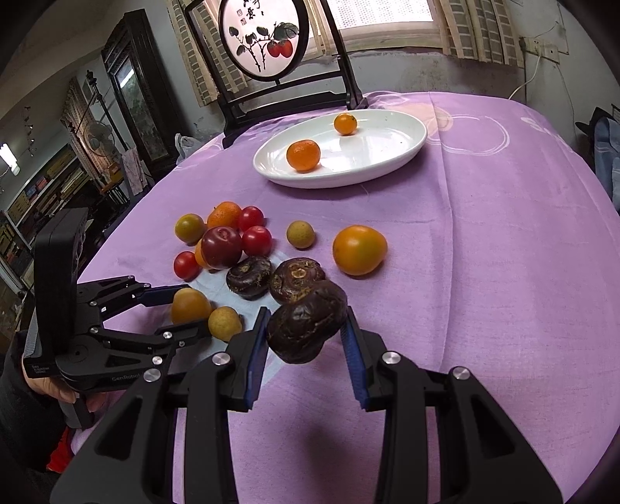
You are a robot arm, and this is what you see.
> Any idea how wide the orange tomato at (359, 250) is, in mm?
39mm
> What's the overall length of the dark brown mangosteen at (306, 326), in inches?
1.7in
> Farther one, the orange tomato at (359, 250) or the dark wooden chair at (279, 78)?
The dark wooden chair
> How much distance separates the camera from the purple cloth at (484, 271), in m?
0.138m
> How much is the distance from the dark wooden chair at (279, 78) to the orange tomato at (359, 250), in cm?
48.5cm
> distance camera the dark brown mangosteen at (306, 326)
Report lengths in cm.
10.0cm
